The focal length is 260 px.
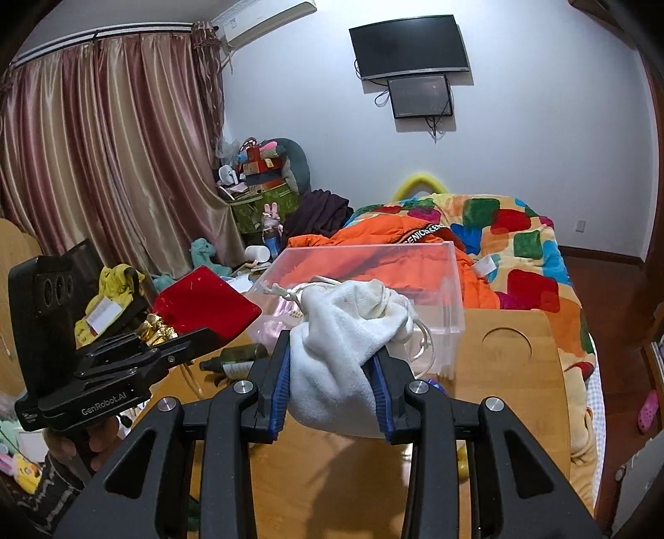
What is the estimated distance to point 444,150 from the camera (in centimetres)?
145.6

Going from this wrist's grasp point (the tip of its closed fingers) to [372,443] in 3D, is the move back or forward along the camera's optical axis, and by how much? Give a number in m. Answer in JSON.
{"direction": "forward", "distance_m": 0.070}

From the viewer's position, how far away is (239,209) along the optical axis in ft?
6.18

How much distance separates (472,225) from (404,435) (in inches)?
37.04

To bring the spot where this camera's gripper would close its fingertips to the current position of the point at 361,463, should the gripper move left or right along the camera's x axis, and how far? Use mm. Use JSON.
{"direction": "right", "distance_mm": 30}

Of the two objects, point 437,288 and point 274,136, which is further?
point 274,136

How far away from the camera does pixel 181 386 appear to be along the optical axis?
0.985ft

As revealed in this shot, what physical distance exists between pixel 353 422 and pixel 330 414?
11 millimetres

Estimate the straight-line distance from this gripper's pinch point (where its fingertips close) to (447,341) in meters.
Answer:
0.13

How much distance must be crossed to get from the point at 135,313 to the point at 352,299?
1.44m

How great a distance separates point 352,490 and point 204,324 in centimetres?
18.8

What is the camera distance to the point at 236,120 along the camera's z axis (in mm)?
1953

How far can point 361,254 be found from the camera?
37.0cm

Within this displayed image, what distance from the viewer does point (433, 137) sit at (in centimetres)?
143.9

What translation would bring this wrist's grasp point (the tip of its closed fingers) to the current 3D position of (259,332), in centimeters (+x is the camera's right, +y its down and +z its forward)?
(-8.3, 3.3, 17.0)

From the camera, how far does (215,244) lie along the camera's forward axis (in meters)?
1.96

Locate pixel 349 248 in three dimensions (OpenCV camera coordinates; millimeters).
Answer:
(33, -39, 371)

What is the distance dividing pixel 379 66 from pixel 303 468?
1.92 metres

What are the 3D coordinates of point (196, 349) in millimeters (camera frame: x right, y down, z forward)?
(-91, 51, 157)

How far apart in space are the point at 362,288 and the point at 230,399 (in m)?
0.07

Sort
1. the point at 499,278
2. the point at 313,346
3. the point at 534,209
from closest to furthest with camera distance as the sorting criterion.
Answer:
the point at 313,346 → the point at 499,278 → the point at 534,209

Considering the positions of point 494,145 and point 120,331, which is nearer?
point 120,331

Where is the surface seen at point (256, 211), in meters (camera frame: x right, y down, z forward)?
(-0.527, -0.477, 1.835)

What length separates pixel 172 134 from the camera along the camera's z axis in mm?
1470

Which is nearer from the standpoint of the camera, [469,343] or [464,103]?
[469,343]

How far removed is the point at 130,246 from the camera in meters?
1.35

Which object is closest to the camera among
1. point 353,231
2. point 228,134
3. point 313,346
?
point 313,346
